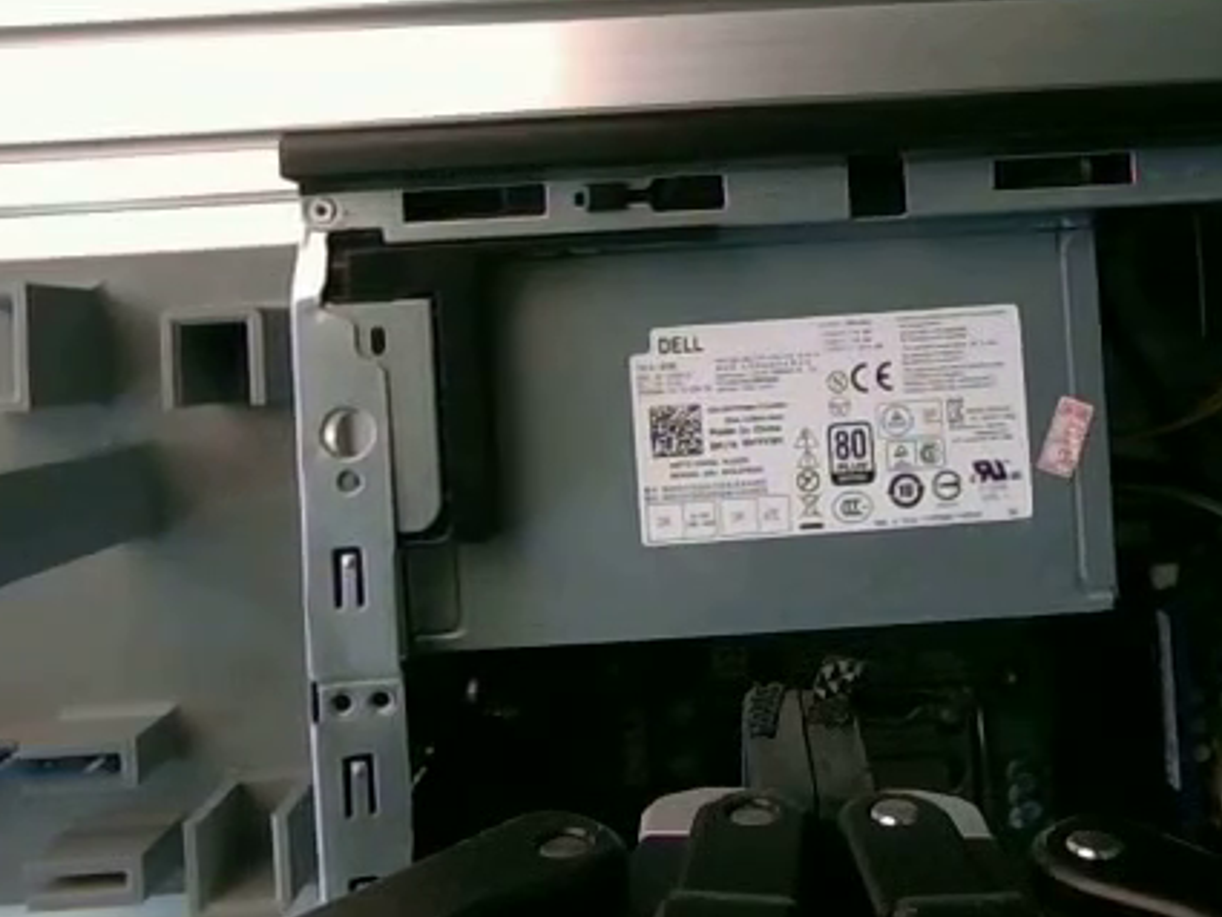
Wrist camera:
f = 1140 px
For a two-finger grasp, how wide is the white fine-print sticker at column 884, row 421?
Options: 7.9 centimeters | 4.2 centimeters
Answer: 4.2 centimeters
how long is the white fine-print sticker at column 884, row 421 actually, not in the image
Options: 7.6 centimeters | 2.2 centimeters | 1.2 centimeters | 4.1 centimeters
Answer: 7.6 centimeters
